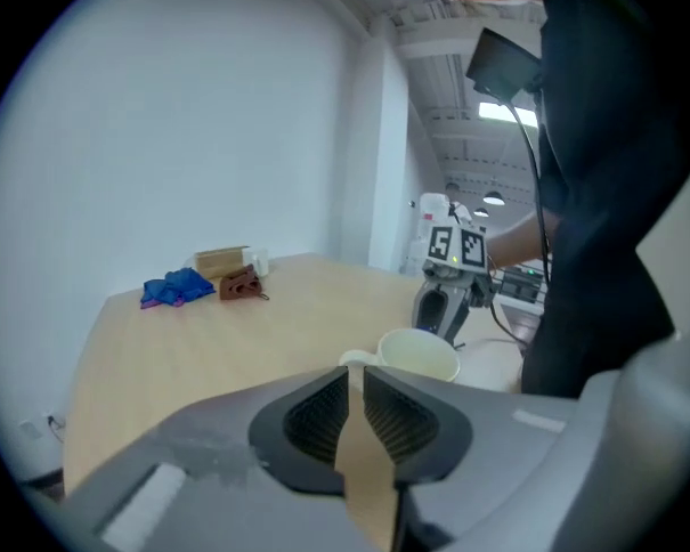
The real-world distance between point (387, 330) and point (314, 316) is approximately 16 cm.
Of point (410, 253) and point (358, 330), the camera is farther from point (410, 253).
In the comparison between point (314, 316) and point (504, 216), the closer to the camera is point (314, 316).
